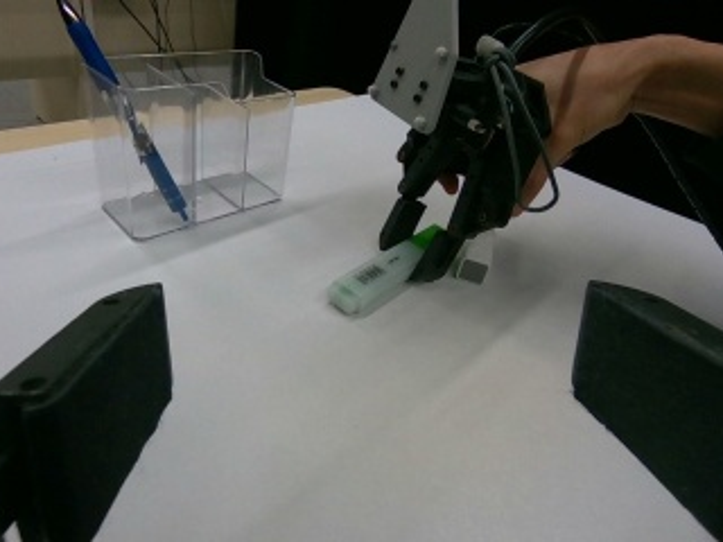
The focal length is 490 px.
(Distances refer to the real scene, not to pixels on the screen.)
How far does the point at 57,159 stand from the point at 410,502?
0.371m

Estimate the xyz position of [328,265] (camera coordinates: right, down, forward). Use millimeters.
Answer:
(-23, -4, 337)

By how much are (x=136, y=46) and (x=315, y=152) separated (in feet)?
4.534

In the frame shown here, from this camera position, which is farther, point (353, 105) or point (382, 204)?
point (353, 105)

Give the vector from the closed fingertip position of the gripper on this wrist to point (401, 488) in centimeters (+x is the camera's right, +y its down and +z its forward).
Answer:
(1.4, 8.7, 9.9)

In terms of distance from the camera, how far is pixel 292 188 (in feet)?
1.373

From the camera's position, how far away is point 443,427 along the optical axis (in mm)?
244

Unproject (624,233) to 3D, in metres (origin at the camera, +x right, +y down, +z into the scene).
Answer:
(0.244, -0.035, 0.468)

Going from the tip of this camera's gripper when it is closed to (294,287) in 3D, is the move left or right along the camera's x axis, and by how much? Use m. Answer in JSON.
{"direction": "left", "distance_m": 0.046}

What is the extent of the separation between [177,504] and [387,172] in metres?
0.364

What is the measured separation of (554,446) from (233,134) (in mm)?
266

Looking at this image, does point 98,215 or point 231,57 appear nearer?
point 98,215

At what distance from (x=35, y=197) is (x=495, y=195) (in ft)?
1.027

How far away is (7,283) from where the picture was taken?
0.860 feet

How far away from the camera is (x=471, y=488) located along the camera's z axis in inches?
8.64

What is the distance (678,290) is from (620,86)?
186mm

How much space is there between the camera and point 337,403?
0.798 feet

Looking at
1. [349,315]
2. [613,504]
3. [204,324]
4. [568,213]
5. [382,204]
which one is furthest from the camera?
[568,213]

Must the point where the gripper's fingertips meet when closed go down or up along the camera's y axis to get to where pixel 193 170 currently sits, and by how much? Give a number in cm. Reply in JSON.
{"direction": "up", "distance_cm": 7.4}

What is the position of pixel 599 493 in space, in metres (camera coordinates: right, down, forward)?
(0.110, 0.103, 0.232)

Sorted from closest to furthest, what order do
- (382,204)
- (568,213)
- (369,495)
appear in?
(369,495) → (382,204) → (568,213)

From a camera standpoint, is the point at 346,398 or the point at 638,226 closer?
the point at 346,398

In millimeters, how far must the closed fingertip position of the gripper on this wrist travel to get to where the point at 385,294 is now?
200

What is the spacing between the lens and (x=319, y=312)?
296 millimetres

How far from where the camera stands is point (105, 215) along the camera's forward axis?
0.333m

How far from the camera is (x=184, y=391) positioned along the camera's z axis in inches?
9.01

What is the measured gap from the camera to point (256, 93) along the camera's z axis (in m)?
0.368
